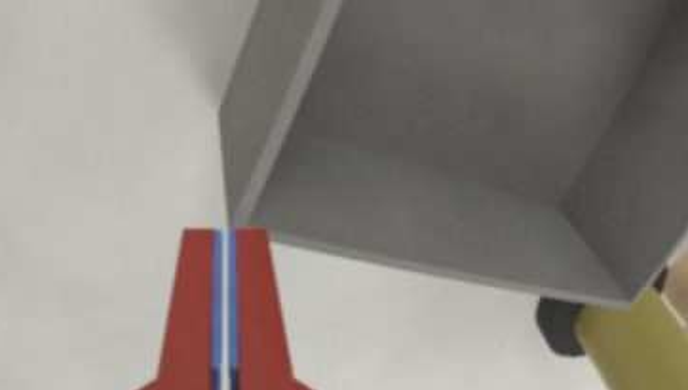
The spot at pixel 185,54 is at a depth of 0.190 m.
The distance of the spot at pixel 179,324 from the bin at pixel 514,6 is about 0.179 m.
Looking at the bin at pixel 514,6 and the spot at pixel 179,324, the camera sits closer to the spot at pixel 179,324.
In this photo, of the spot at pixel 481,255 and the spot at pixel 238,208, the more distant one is the spot at pixel 481,255.
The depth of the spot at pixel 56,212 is 0.214 m.
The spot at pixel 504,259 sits 0.200 m from the camera.
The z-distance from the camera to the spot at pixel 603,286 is 0.221 m.
